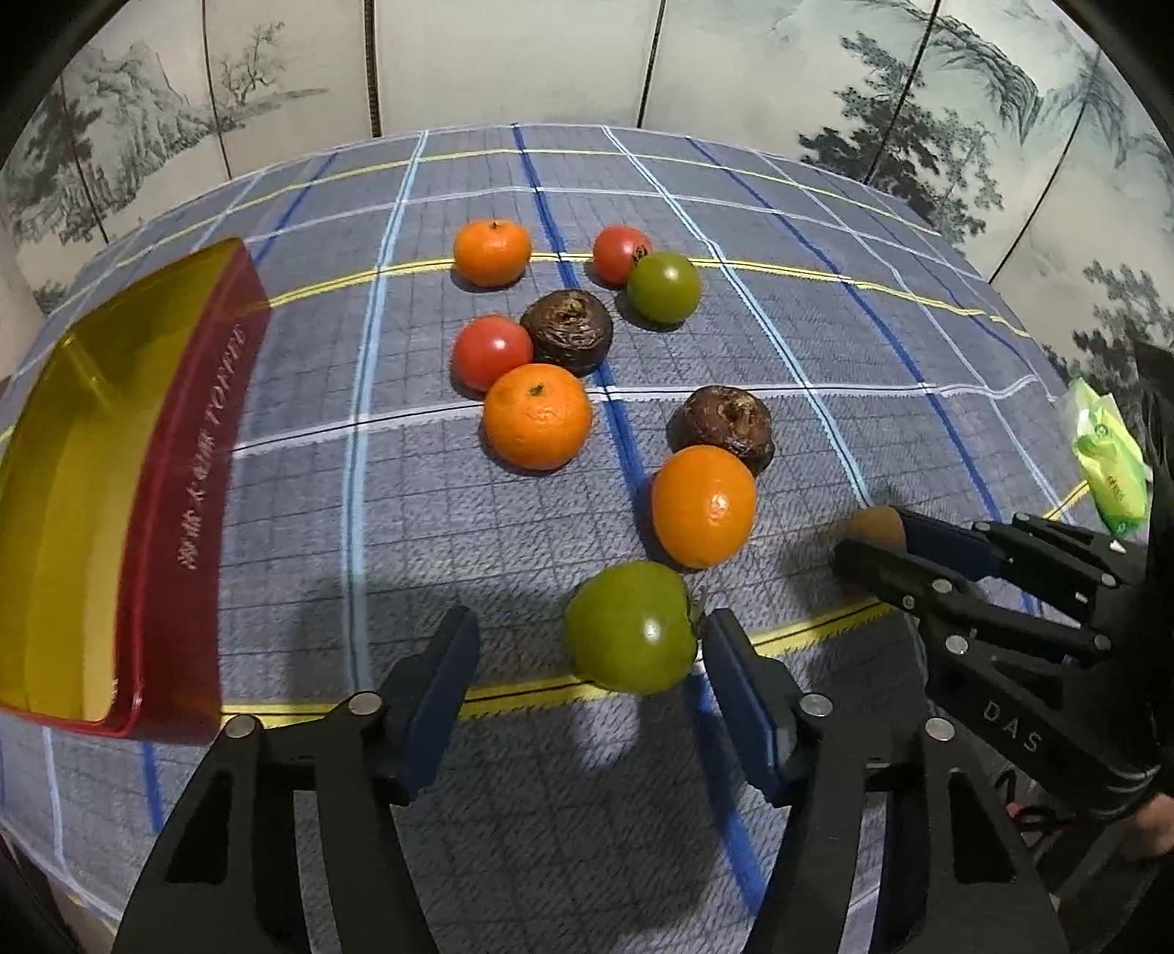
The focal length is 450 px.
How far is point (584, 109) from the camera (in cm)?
60.0
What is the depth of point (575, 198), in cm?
27.4
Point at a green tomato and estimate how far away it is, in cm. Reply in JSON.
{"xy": [630, 627], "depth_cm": 10.5}
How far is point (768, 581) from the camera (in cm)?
14.8
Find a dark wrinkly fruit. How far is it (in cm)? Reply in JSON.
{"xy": [726, 425], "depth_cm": 15.2}
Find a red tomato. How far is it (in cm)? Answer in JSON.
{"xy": [489, 352], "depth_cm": 15.3}
